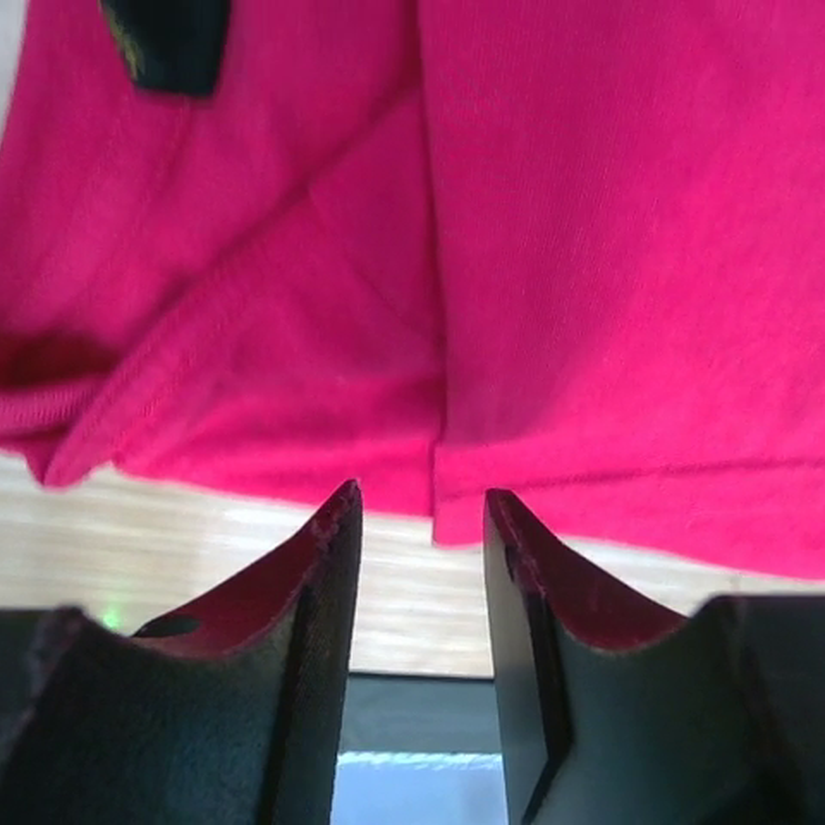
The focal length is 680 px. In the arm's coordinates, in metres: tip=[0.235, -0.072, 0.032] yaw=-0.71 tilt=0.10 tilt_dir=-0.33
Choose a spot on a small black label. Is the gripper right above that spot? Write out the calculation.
Small black label: at (171, 42)
Going straight down, the gripper lands at: (420, 441)
Offset right in the image: about -0.031 m
Offset up in the image: about 0.090 m
Image right, in the arm's axes = (cos(yaw), sin(yaw)) = (cos(-0.71), sin(-0.71)) = (0.758, -0.652)
Image up, in the arm's axes = (-sin(yaw), cos(yaw)) = (0.652, 0.758)
Move = offset right * image right + offset up * image up = -0.031 * (0.758, -0.652) + 0.090 * (0.652, 0.758) = (0.035, 0.088) m
Goal = tip + move = (0.235, -0.072) + (0.035, 0.088) = (0.270, 0.016) m
Length of the move = sqrt(0.035^2 + 0.088^2) = 0.095 m
Lined up (within 0.02 m)? 0.095 >= 0.02, so no
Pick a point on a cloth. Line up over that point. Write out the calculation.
Cloth: at (636, 265)
Going straight down, the gripper lands at: (420, 441)
Offset right in the image: about 0.043 m
Offset up in the image: about 0.047 m
Image right, in the arm's axes = (cos(yaw), sin(yaw)) = (cos(-0.71), sin(-0.71)) = (0.758, -0.652)
Image up, in the arm's axes = (-sin(yaw), cos(yaw)) = (0.652, 0.758)
Move = offset right * image right + offset up * image up = 0.043 * (0.758, -0.652) + 0.047 * (0.652, 0.758) = (0.063, 0.008) m
Goal = tip + move = (0.235, -0.072) + (0.063, 0.008) = (0.298, -0.064) m
Length of the move = sqrt(0.063^2 + 0.008^2) = 0.064 m
Lined up already (within 0.02 m)? 0.064 >= 0.02, so no
